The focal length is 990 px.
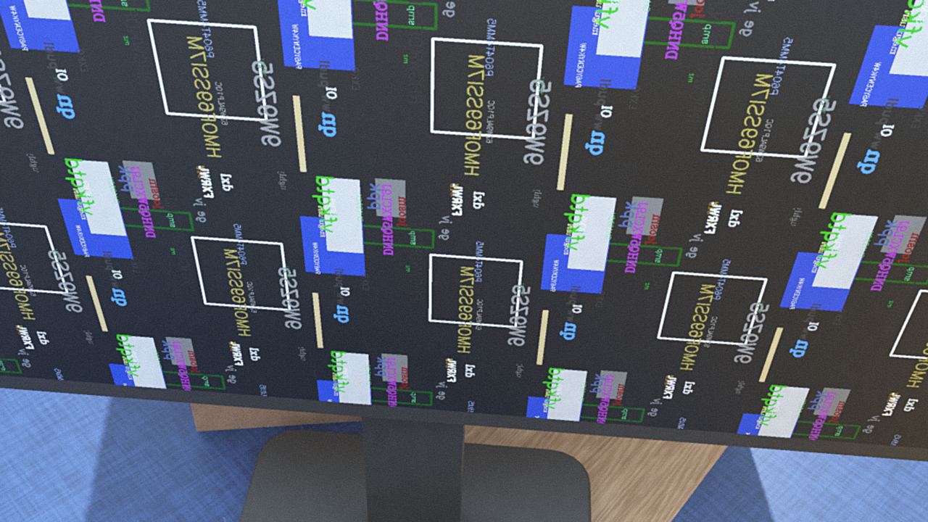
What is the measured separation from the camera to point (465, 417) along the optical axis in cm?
51.3

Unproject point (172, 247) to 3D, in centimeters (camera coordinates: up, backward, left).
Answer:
(0.6, -44.8, 13.1)

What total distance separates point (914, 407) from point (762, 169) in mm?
170

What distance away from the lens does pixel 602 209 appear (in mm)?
415

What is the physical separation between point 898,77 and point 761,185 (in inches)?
2.57

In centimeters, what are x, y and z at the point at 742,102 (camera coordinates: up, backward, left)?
(6.0, -37.6, -10.5)

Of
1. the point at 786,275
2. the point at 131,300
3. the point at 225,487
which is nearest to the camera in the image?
the point at 786,275

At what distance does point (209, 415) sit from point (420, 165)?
1.106ft

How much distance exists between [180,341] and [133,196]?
0.09 metres

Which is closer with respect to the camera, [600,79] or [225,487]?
[600,79]

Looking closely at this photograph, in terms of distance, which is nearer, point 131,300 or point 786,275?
point 786,275

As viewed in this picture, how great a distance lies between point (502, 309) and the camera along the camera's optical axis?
0.46 m

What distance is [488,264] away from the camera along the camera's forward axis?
0.44 m

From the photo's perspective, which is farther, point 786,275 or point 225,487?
point 225,487

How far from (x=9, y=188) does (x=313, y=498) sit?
0.29 m

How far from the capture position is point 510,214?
0.42m

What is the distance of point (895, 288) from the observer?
0.43 m

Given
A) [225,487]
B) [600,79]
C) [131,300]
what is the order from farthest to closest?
[225,487] → [131,300] → [600,79]

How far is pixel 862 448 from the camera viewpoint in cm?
50.5

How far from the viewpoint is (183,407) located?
27.39 inches

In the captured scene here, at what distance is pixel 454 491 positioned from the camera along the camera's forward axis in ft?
1.88

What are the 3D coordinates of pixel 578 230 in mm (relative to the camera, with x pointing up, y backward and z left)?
(13, -424, -49)

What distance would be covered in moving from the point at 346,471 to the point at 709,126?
366 millimetres
